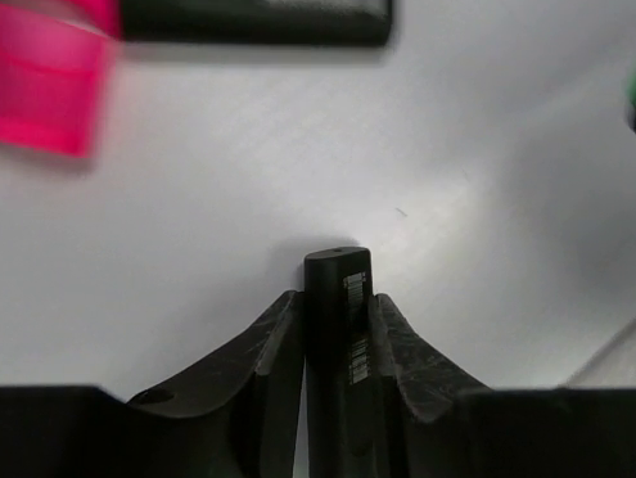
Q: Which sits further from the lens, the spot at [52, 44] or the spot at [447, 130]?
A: The spot at [447, 130]
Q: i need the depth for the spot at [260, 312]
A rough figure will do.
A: 16 centimeters
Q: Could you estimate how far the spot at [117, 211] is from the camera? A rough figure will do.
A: 14 centimeters
